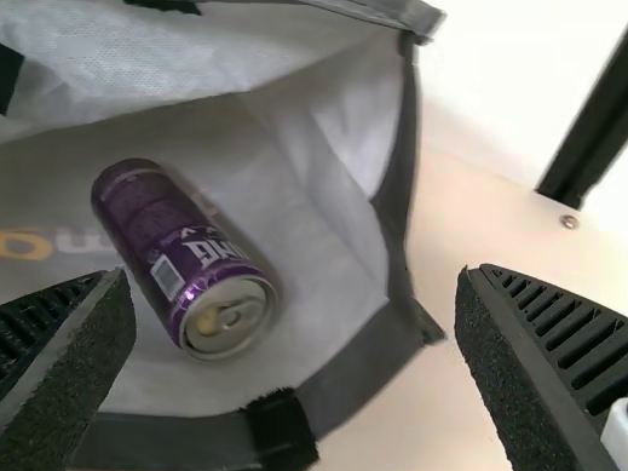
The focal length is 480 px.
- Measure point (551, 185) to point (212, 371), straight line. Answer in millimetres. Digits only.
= 327
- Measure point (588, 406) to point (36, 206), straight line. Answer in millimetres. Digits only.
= 382
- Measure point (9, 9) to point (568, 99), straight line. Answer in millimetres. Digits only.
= 349
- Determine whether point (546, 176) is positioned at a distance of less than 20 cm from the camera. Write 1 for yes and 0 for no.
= 0
